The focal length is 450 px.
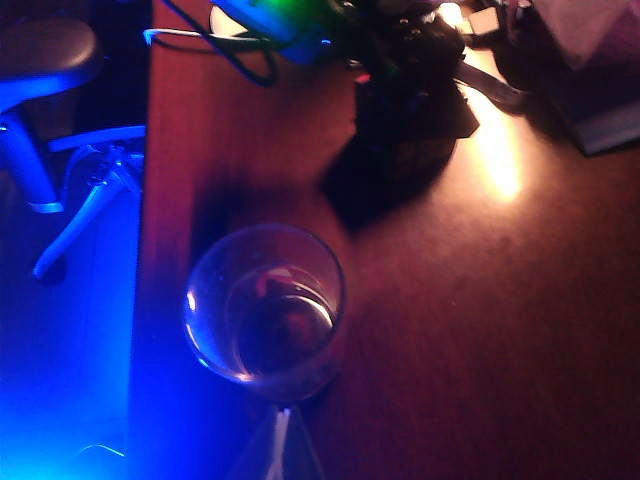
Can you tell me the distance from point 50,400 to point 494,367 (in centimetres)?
110.9

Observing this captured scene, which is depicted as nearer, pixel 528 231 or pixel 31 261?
pixel 528 231

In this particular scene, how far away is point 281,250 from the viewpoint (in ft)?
0.822

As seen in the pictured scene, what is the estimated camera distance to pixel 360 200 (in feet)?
1.129

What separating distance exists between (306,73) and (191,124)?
0.111m

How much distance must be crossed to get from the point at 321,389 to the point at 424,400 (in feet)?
0.208

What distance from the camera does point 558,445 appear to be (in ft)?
0.864

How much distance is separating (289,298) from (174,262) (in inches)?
3.63

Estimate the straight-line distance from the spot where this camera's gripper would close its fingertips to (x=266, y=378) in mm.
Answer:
114

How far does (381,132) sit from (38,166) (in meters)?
0.633

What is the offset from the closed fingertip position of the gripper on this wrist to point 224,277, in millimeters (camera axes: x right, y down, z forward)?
(-47, -16, 153)

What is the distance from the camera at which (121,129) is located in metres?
0.716

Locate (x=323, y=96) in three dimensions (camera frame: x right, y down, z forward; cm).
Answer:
(-0.2, -12.2, 39.2)

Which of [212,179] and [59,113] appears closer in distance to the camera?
[212,179]

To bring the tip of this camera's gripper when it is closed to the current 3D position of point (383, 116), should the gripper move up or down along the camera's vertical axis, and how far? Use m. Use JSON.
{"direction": "up", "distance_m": 0.097}

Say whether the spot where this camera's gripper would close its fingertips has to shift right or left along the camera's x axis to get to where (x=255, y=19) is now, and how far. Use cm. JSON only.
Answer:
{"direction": "left", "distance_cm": 2.4}

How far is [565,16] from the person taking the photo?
0.352m

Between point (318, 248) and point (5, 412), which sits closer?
point (318, 248)

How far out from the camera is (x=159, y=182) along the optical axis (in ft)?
1.190

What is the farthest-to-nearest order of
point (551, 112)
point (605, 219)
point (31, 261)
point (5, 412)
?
point (31, 261), point (5, 412), point (551, 112), point (605, 219)

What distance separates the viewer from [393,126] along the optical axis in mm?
229

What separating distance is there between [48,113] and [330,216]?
0.622 meters

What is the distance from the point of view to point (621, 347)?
11.22 inches

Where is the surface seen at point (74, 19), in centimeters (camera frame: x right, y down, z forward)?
(-30.6, -26.7, 55.6)

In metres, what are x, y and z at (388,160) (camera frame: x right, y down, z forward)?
(0.045, -0.056, 0.326)

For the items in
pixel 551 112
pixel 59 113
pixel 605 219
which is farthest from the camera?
pixel 59 113

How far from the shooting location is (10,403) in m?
1.060
